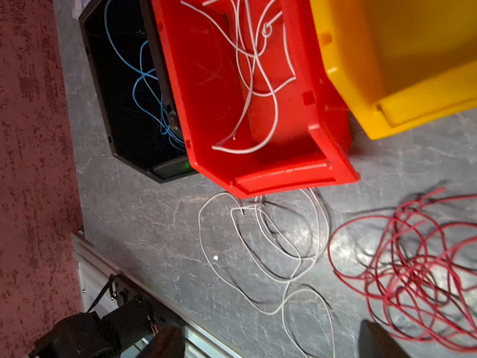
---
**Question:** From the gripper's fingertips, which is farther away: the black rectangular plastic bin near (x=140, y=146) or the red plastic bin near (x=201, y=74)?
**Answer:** the black rectangular plastic bin

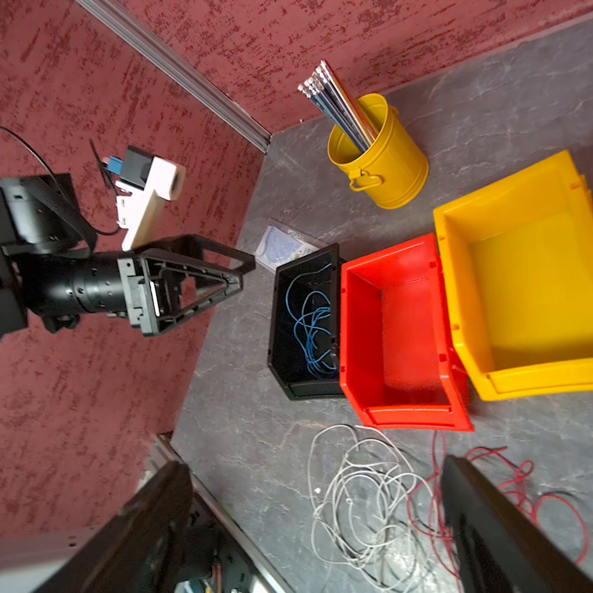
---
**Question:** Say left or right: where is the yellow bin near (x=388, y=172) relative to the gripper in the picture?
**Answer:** right

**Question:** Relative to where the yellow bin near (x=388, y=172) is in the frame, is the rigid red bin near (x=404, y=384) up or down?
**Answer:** down

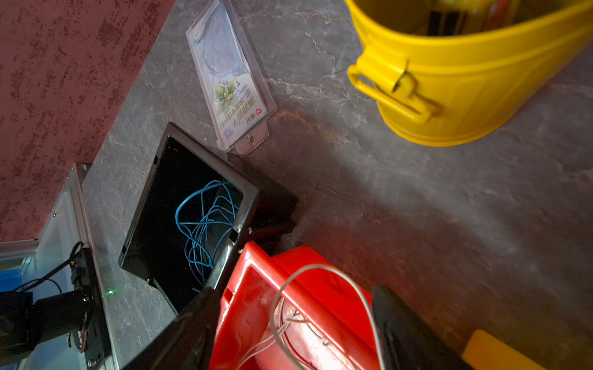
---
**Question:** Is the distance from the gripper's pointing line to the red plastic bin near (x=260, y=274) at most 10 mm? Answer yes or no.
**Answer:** no

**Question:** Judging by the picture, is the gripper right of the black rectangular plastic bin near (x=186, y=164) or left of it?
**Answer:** right

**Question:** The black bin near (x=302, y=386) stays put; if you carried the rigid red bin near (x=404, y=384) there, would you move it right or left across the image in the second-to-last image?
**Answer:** left

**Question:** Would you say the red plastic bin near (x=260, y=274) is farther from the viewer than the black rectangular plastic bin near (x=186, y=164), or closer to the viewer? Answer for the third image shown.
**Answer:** closer

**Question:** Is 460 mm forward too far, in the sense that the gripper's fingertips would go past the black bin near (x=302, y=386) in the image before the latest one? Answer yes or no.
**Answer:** yes

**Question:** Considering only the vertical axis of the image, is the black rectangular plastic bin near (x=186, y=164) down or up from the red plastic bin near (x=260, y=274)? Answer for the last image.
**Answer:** up

